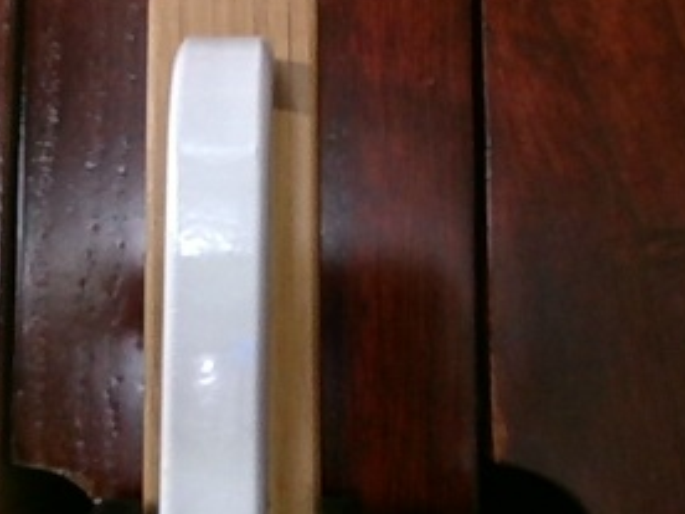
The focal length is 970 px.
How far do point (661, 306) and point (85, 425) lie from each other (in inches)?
3.95

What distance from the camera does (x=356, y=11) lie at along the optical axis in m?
0.168

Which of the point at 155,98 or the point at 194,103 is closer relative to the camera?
the point at 194,103

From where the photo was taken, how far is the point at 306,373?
0.507 feet

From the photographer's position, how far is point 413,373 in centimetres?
16.5

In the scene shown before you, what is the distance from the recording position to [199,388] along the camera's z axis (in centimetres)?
13.5

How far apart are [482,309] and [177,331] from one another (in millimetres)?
56

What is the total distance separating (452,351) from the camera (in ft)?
0.543

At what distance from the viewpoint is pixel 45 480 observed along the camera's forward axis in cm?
16.7

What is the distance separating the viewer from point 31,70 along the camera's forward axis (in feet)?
0.550

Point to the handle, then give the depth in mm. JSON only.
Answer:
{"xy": [214, 333], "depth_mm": 136}

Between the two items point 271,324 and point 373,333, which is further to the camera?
point 373,333

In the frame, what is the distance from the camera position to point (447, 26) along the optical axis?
6.65 inches

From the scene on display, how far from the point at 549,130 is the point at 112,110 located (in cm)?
7.7

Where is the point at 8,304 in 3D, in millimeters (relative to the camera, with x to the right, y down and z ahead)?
(-59, 8, 167)

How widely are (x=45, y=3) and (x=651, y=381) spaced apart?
0.124 metres

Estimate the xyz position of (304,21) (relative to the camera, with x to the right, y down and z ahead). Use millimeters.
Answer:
(-7, -41, 165)
